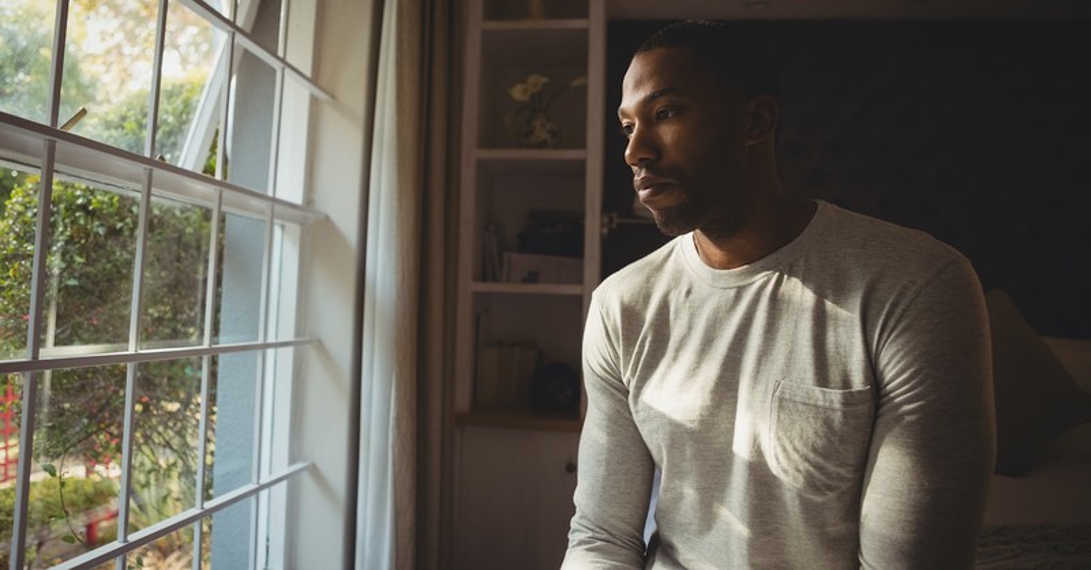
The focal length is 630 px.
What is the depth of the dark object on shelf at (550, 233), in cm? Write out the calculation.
Edge pixels: (518, 234), (583, 234)
Actual size ≈ 25.0 cm
Size in pixels = 583 − 518 = 65 px
Depth = focal length × actual size ÷ size in pixels = 630 × 25.0 ÷ 65 = 242.3 cm
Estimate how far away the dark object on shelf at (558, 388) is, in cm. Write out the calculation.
Edge pixels: (555, 361), (556, 414)
Actual size ≈ 19.9 cm
Size in pixels = √((556 − 555)² + (414 − 361)²) = 53 px
Depth = focal length × actual size ÷ size in pixels = 630 × 19.9 ÷ 53 = 236.5 cm
